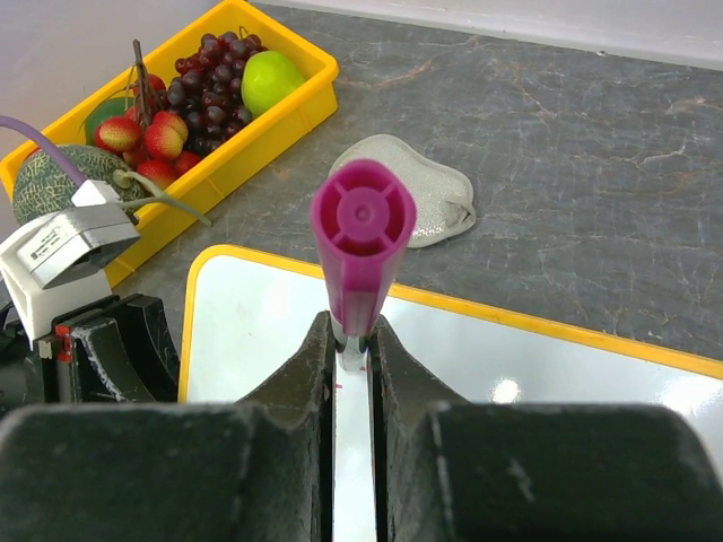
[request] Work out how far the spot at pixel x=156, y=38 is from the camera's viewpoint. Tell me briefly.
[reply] About 658 mm from the camera.
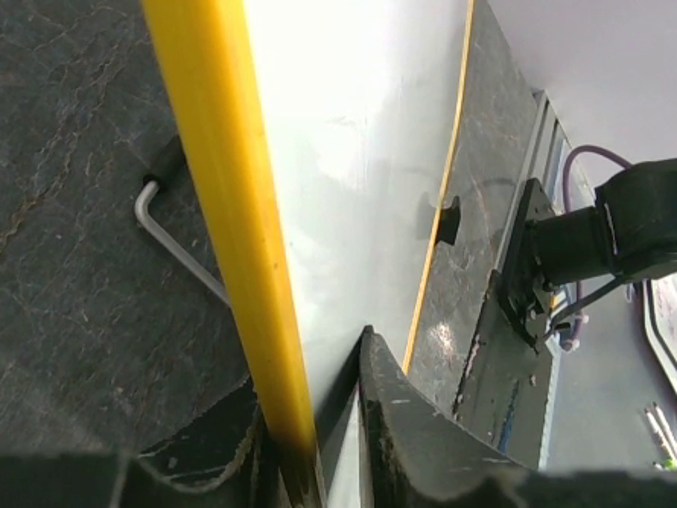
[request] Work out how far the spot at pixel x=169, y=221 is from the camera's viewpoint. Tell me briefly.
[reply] About 242 mm from the camera.
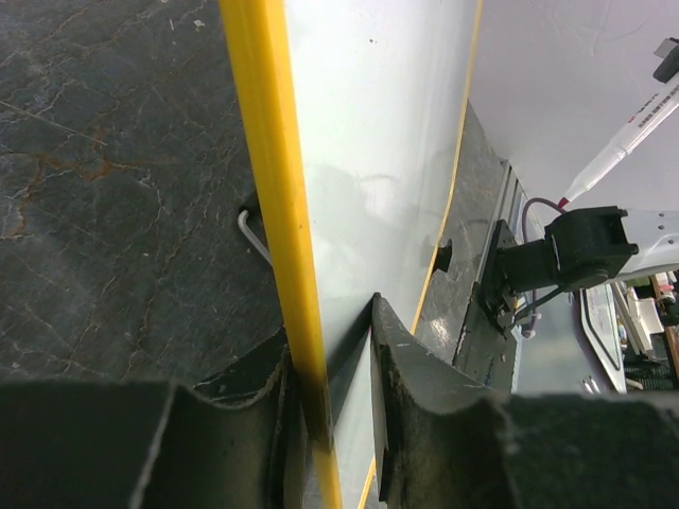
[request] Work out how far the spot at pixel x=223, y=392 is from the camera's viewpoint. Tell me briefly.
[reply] About 72 mm from the camera.
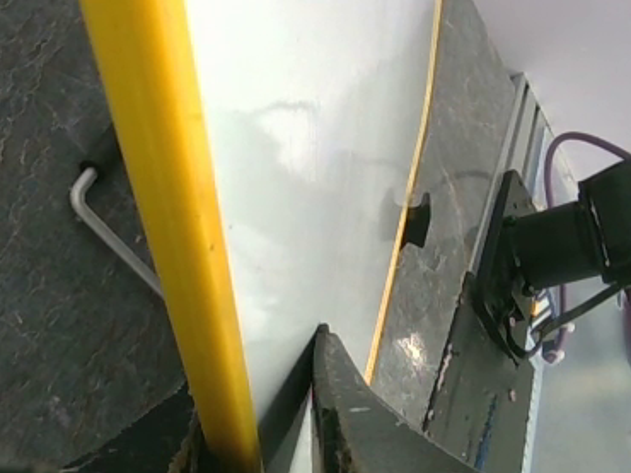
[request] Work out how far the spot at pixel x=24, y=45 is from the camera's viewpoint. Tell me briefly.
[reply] About 235 mm from the camera.
